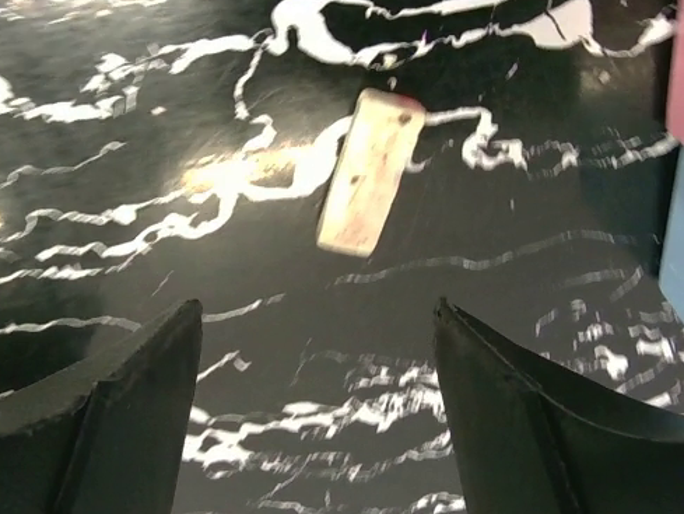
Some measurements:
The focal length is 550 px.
Looking through the camera, the small cream block at pixel 371,191 is about 18.0 cm away.
The estimated depth of the table at pixel 77,181 from the camera is 18.5 cm.
Along the optical axis, point 242,440 is offset behind point 381,341 by 4.0 cm.
The z-distance from the camera to point 304,422 is 27.0 cm.
Relative to the camera, point 314,107 sits at a depth of 17.3 cm.
The actual distance between the table at pixel 77,181 and the small cream block at pixel 371,191 is close to 10.2 cm.
The z-distance from the camera to point 48,271 is 20.8 cm.
Point 181,262 lies at roughly 20.8 cm from the camera.
